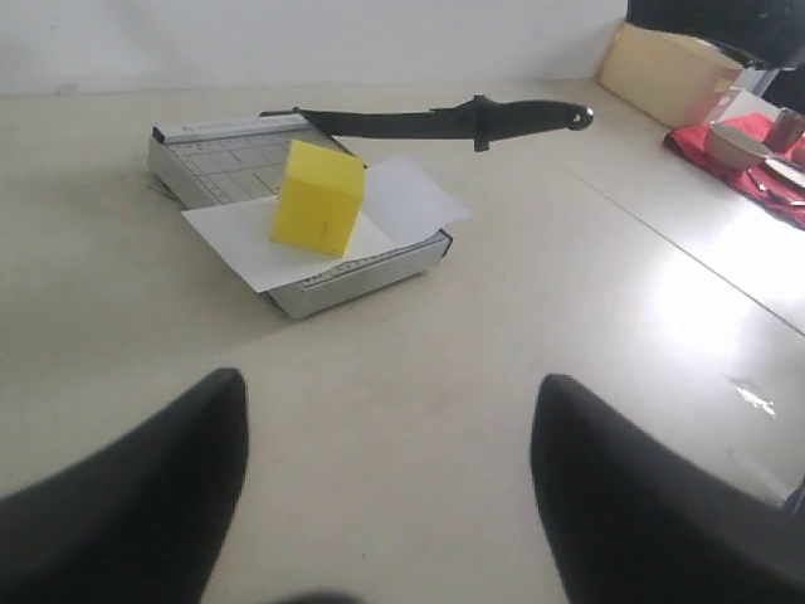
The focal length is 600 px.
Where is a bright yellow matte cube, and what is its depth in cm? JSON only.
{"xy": [322, 188], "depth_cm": 44.9}
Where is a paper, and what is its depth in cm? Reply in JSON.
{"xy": [406, 206], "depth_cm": 56.9}
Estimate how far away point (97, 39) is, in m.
0.599
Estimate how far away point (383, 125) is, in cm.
59.1
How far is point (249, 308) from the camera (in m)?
0.466
